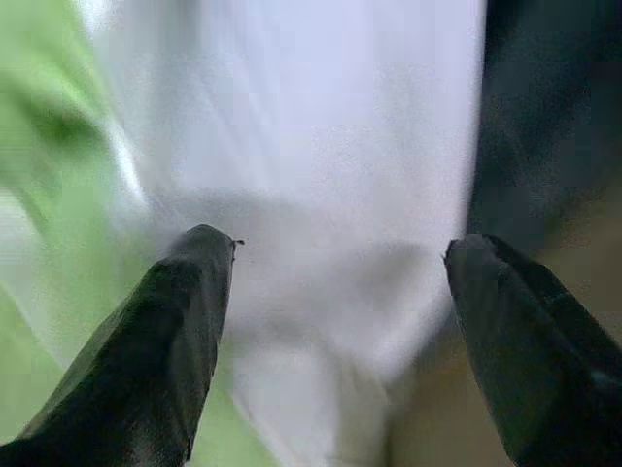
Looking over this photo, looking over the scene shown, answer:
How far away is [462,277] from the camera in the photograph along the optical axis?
97mm

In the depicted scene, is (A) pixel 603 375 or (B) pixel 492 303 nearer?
(A) pixel 603 375

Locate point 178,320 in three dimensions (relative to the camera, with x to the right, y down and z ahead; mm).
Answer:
(-22, 15, 66)

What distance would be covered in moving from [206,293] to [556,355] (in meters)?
0.062

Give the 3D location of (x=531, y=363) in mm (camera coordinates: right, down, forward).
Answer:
(38, 23, 68)

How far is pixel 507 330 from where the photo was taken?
7.5cm

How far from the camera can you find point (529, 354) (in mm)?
68

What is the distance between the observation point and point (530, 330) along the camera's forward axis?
0.068m

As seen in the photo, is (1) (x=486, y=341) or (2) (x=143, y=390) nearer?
(2) (x=143, y=390)

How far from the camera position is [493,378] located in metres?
0.081

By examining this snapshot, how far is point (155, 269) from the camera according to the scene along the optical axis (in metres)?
0.077

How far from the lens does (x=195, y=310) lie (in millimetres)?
73

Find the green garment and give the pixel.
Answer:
(49, 175)

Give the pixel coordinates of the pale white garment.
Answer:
(321, 195)

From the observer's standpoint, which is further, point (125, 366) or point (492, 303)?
point (492, 303)

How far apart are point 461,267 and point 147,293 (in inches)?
2.83

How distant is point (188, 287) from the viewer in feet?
0.236
